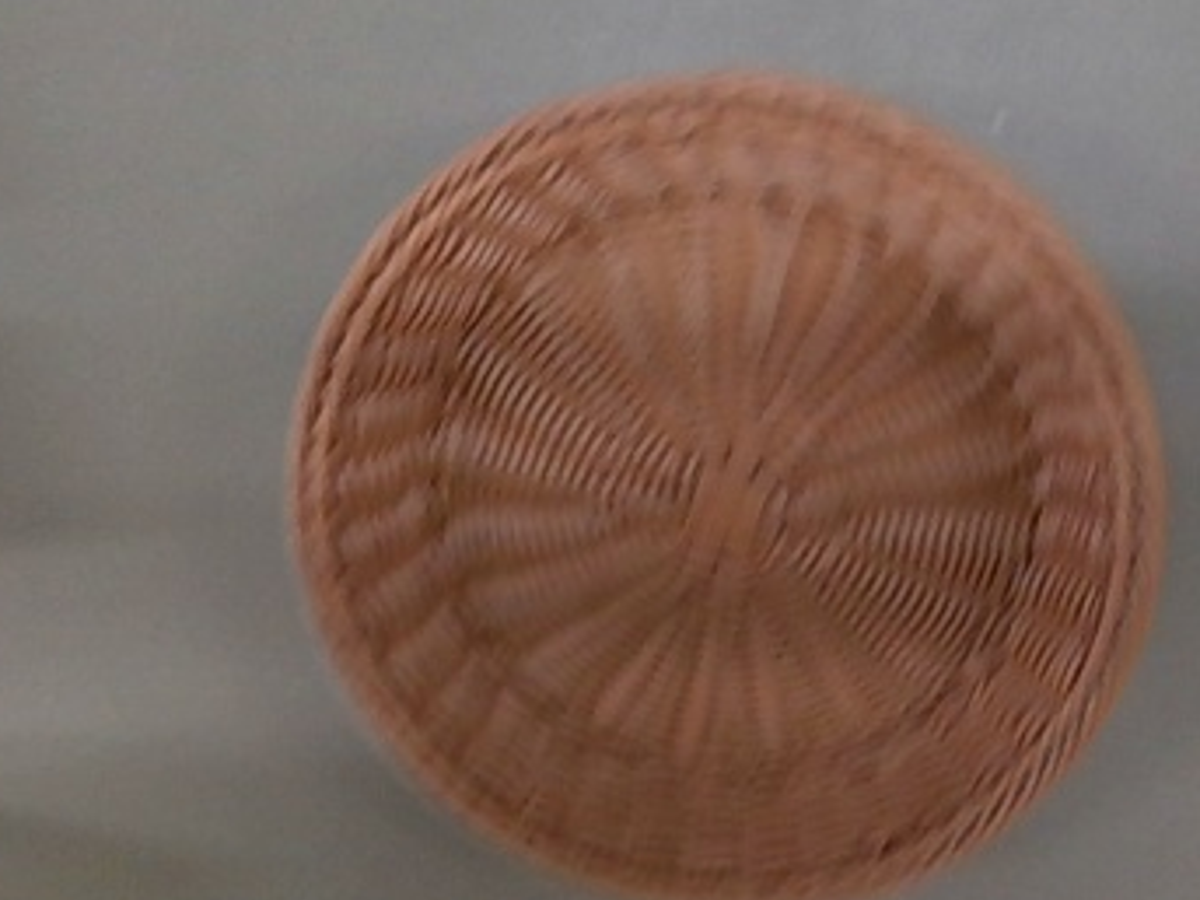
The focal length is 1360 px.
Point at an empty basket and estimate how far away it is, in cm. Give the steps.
Pixel: (729, 488)
Edge pixels: (335, 295), (1121, 689)
Size in the image = sqrt((1121 - 335)^2 + (689 - 295)^2) = 879 px
True size: about 29.1 cm
Depth = focal length * true size / size in the image = 1360 * 29.1 / 879 = 45.0 cm
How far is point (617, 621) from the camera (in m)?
0.514
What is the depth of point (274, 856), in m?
0.571
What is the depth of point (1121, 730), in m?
0.535
